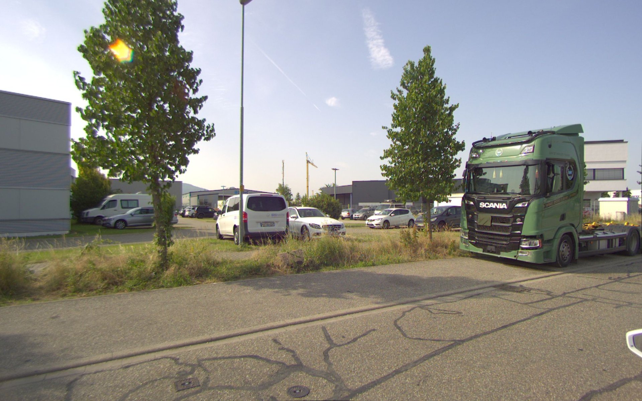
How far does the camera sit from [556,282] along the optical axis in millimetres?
7007

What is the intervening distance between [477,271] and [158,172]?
740 cm

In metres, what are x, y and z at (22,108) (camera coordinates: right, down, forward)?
(-15.02, -4.56, 16.46)

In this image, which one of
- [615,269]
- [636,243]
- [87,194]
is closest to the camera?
[615,269]

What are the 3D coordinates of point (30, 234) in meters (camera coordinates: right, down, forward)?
(-14.82, 1.52, 16.64)

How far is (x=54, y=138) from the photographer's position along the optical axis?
1735 cm

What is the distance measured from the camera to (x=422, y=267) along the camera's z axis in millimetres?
8143

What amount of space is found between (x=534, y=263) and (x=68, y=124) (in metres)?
22.1

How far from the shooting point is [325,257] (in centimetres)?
860

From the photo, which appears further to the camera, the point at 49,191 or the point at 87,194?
the point at 87,194

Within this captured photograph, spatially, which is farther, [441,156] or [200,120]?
[441,156]

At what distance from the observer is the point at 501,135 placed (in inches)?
402

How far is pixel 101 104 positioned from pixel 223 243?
645 centimetres

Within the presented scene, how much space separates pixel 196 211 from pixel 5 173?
3194cm

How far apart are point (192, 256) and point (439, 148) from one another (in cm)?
803

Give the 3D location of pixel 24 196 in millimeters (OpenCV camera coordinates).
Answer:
(-15006, -322, 16500)

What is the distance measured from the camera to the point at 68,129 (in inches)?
701

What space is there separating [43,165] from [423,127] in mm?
18920

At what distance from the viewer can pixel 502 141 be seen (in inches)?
362

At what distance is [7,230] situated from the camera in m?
16.0

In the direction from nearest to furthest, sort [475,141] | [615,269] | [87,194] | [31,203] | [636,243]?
[615,269] → [475,141] → [636,243] → [31,203] → [87,194]

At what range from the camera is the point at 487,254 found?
10.0m

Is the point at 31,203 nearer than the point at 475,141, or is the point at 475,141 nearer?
the point at 475,141
